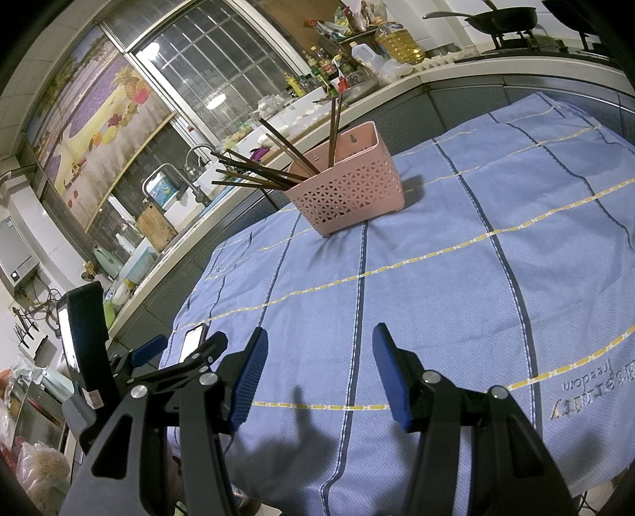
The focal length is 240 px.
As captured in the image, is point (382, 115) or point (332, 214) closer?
point (332, 214)

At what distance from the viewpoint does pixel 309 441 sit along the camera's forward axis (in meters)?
0.194

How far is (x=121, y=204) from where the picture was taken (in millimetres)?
1136

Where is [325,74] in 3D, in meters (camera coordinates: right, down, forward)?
(0.030, -1.087, 1.017)

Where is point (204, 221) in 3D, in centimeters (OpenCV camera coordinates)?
(-41.2, -17.8, 78.4)

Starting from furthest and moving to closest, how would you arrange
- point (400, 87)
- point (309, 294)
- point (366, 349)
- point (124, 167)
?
point (124, 167) > point (400, 87) > point (309, 294) > point (366, 349)

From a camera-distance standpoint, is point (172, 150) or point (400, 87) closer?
point (400, 87)

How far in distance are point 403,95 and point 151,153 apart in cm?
137.4

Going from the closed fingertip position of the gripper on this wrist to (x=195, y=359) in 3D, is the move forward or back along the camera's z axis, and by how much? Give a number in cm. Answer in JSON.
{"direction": "forward", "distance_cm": 2.6}

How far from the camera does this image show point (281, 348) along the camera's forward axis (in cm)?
29.4

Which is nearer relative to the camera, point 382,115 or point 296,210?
point 296,210

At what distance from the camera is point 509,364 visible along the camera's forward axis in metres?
0.136

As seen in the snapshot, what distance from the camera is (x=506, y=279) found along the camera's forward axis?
6.94 inches

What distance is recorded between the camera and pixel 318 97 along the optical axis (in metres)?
1.068

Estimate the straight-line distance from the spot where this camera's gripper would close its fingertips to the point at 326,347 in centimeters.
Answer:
13.8

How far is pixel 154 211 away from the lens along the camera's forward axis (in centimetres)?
115.2

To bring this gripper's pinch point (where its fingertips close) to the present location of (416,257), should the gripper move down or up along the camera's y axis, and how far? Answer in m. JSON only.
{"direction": "up", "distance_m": 0.052}

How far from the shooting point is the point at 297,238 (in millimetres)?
459

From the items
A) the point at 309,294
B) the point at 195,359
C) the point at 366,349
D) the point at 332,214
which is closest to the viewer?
the point at 195,359

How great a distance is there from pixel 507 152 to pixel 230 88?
152.7cm

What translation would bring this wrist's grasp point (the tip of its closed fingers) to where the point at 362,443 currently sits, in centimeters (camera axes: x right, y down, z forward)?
(3.5, 11.0, 3.8)

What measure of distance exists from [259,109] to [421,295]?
128.9 centimetres

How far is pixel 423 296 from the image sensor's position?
0.228m

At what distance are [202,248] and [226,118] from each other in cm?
93.0

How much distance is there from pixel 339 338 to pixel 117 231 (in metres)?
1.704

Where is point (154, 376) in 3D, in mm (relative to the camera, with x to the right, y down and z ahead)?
(-119, 76, 134)

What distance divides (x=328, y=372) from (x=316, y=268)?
0.167 metres
